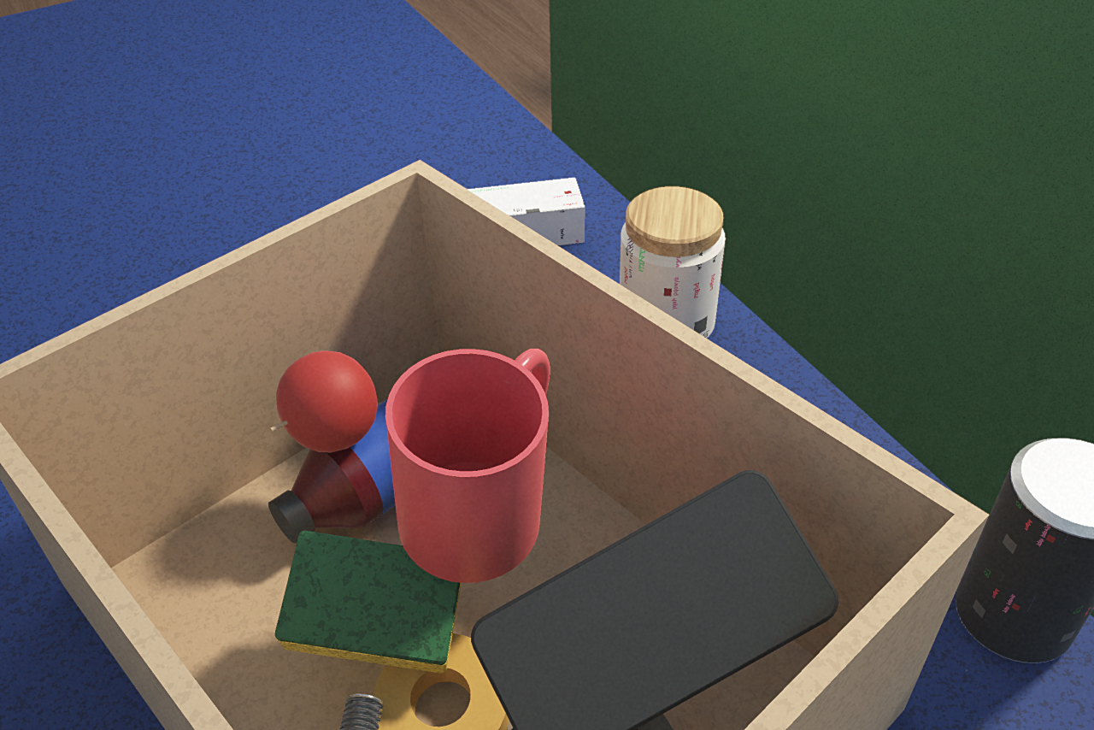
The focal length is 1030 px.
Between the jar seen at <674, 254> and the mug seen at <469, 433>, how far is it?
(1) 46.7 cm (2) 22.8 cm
(2) 22.8 cm
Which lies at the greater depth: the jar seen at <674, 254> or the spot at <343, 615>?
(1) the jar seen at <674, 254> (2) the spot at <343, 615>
(1) the jar seen at <674, 254>
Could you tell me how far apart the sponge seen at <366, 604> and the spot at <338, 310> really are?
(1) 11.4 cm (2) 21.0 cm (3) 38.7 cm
(2) 21.0 cm
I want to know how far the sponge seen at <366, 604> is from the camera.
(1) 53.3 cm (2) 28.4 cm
(1) 53.3 cm
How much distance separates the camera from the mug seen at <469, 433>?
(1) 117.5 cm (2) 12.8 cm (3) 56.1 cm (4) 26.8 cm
(3) 56.1 cm
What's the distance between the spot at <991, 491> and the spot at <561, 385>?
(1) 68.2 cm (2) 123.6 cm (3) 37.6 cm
(1) 68.2 cm
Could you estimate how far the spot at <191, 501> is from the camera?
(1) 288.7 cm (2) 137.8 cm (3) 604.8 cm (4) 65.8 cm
(4) 65.8 cm
